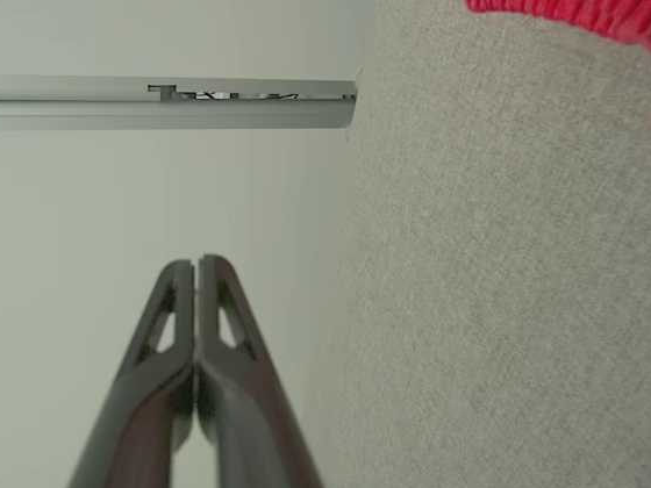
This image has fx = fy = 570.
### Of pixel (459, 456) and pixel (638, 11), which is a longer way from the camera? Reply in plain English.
That's pixel (459, 456).

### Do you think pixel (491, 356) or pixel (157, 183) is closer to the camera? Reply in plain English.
Pixel (491, 356) is closest.

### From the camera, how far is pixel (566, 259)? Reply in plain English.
Around 21.0 cm.

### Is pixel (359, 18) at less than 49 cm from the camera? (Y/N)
N

